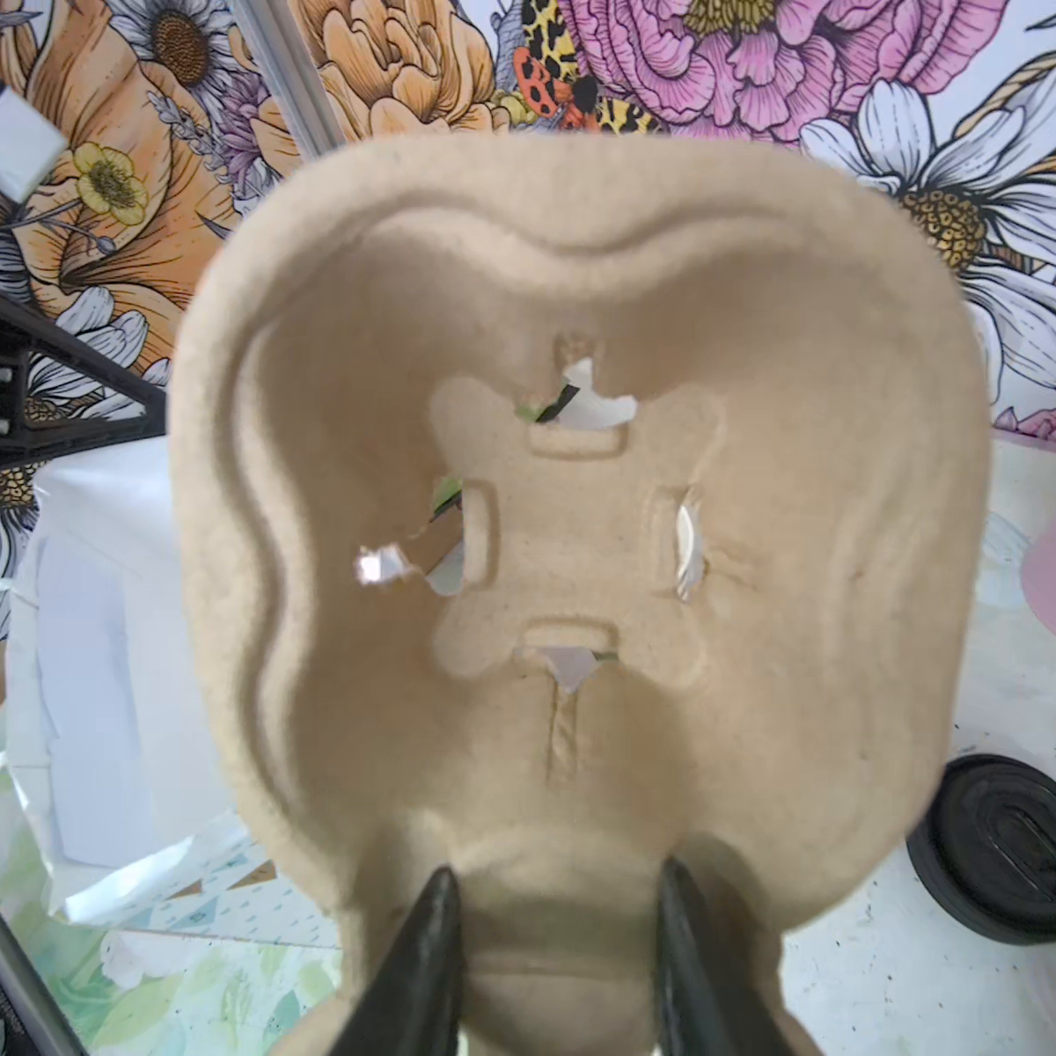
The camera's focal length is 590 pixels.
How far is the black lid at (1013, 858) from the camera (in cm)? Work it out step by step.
Actual size: about 8.9 cm
Edge pixels: (975, 930), (1055, 782)
Size in the image = sqrt((1055 - 975)^2 + (930 - 782)^2) = 168 px
Distance = focal length * actual size / size in the image = 590 * 8.9 / 168 = 31.3 cm
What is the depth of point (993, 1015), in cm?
30.9
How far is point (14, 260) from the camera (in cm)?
52.4
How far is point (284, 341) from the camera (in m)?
0.076
